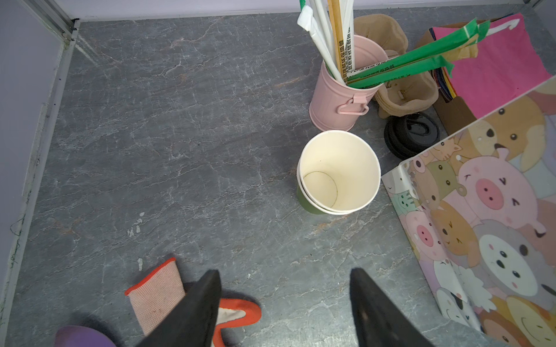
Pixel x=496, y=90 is 0.05m above the table.
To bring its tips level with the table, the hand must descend 0.22m.
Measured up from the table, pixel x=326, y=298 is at 0.00m.
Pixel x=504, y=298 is 0.12m above the table.
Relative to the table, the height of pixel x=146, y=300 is 0.02m.
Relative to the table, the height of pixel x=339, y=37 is 0.15m.
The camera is 0.32m above the table.
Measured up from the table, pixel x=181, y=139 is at 0.00m.
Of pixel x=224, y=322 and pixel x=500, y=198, pixel x=500, y=198 is higher.
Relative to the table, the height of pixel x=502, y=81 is 0.05m.
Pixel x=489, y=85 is 0.05m above the table.
